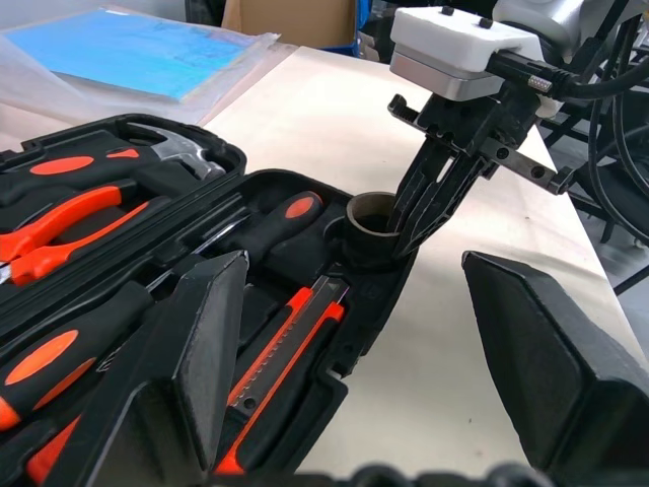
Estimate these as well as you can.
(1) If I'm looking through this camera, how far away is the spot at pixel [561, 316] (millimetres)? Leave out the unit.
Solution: 67
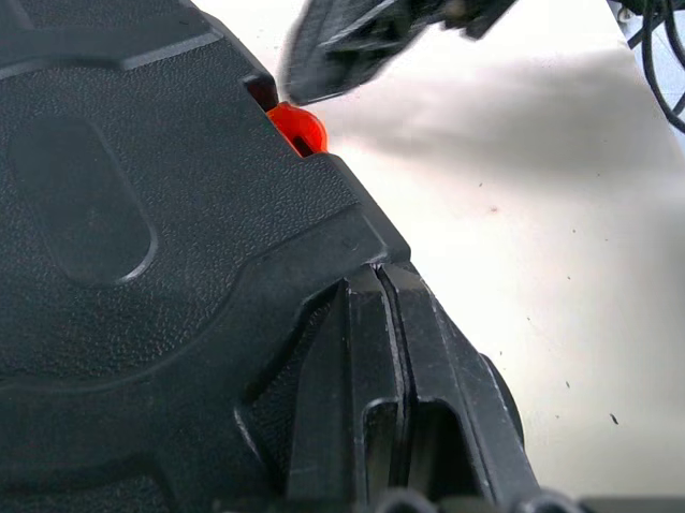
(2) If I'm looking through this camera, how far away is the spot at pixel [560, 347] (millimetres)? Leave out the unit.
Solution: 151
